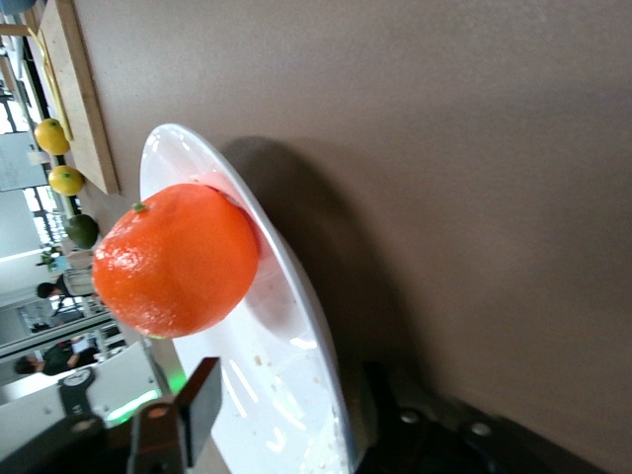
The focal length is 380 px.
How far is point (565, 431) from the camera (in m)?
0.089
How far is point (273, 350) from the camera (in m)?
0.207
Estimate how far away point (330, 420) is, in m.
0.174
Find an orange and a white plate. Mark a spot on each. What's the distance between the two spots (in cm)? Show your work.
Orange: pixel (174, 267), depth ≈ 14.9 cm
White plate: pixel (281, 422), depth ≈ 21.2 cm
Offset in the image plane ≈ 9.8 cm
Depth offset = 21.2 - 14.9 = 6.3 cm
Distance = sqrt(offset in the image plane^2 + depth offset^2) = sqrt(9.8^2 + 6.3^2) = 11.7 cm
